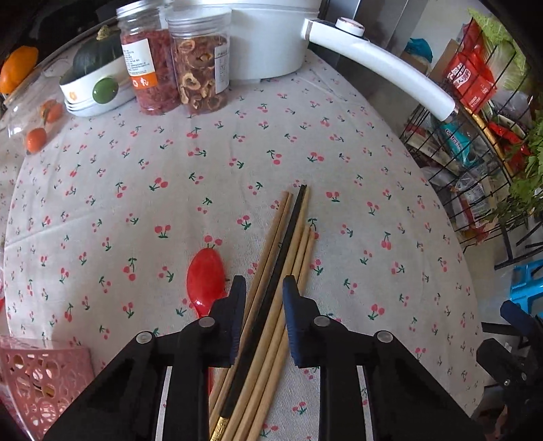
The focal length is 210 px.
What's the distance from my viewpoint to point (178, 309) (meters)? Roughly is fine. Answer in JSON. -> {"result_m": 0.13}
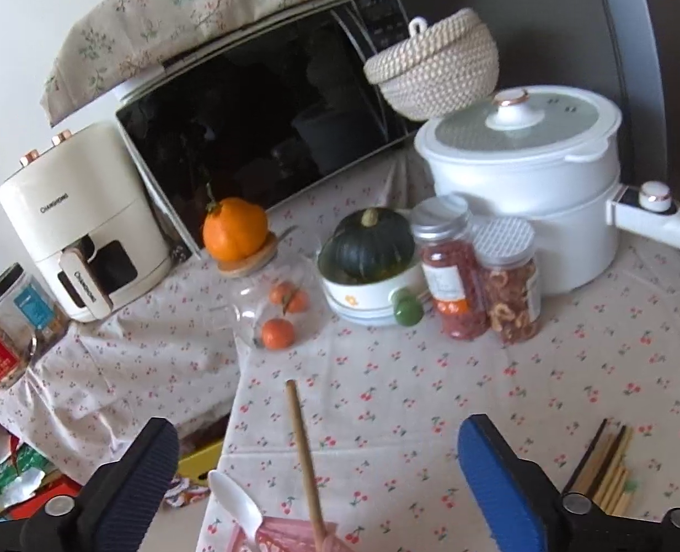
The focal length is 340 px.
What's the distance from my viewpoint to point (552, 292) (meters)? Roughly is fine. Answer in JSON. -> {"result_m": 0.41}
